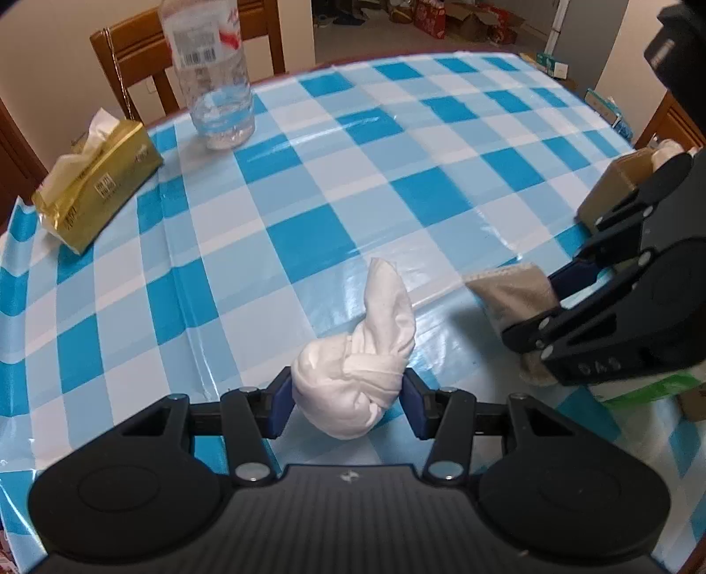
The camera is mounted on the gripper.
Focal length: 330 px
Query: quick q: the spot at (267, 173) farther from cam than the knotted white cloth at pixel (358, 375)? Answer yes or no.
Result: Yes.
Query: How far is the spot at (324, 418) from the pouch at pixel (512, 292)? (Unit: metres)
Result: 0.132 metres.
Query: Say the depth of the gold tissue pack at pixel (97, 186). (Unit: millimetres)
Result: 228 millimetres.
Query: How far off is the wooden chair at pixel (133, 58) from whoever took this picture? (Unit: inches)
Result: 16.1 inches.
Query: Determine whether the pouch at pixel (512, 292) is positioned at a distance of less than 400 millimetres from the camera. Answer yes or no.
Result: Yes.
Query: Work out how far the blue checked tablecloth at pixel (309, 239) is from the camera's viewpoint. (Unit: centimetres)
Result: 24.6 centimetres.
